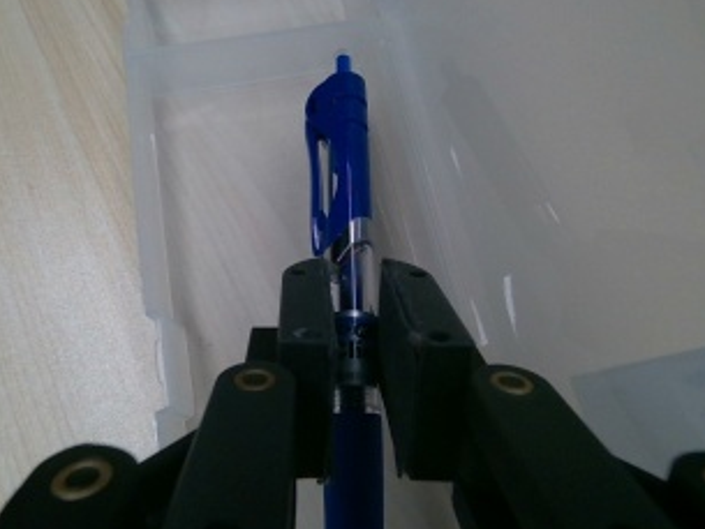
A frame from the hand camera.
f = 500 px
[request] Work out how far pixel [389, 17] is from the camera's viewpoint. Measure in cm.
[reply] 16.9
[request] Work out how far pixel [223, 414] is from the camera's viewpoint. Measure in cm.
[reply] 6.1
[request] Work out how far pixel [262, 257] is from the camera's viewpoint. Measure in cm.
[reply] 13.8
[request] Work out how far pixel [190, 273] is from the camera's viewpoint. Measure in cm.
[reply] 13.4
[request] Work out how far pixel [58, 239] is from the camera's viewpoint. Measure in cm.
[reply] 13.3
[request] Work out how far pixel [1, 467] is from the camera's viewpoint. Measure in cm.
[reply] 11.3
